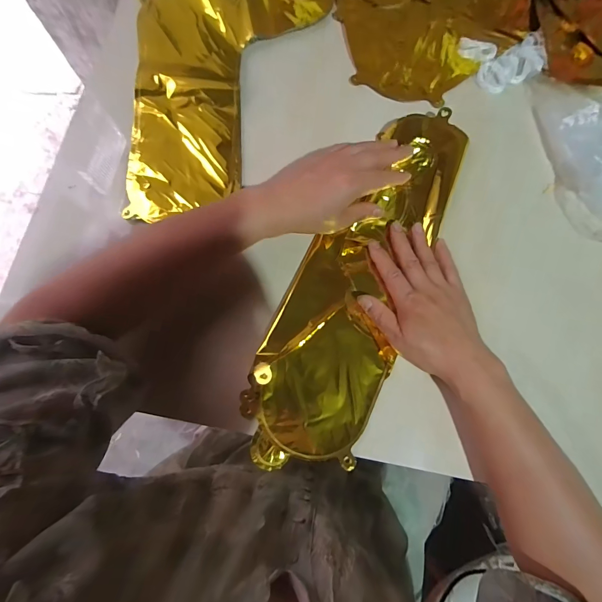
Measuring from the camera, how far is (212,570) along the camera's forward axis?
0.239m

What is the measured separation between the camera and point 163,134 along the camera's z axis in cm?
39.8

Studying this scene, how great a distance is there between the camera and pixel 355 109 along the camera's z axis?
1.391ft

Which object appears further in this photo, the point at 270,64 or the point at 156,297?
the point at 270,64

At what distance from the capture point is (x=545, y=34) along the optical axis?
44.9cm

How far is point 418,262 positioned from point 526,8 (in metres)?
0.409

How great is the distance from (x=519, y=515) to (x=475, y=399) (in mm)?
102

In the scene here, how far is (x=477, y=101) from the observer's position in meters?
0.425

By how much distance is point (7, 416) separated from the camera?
8.12 inches

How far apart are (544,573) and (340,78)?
1.807 ft

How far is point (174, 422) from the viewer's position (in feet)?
3.723

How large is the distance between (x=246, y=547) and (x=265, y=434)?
0.312 ft

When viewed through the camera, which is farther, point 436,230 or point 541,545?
point 436,230

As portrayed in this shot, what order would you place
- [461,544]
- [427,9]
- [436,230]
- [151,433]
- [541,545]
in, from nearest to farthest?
[541,545]
[436,230]
[427,9]
[461,544]
[151,433]

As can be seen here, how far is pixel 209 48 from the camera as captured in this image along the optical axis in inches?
16.94

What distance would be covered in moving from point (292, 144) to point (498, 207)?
0.258 m

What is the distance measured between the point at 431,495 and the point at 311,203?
0.521 m

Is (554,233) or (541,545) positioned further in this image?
(554,233)

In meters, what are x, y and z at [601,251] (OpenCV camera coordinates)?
(0.345, -0.057, 0.389)

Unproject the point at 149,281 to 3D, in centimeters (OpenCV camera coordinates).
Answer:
(-14.8, -1.9, 33.0)

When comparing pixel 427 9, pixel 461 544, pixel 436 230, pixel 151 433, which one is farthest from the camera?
pixel 151 433

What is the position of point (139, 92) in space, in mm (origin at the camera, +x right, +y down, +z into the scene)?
(-194, -251, 407)

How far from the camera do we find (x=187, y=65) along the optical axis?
42.3 cm
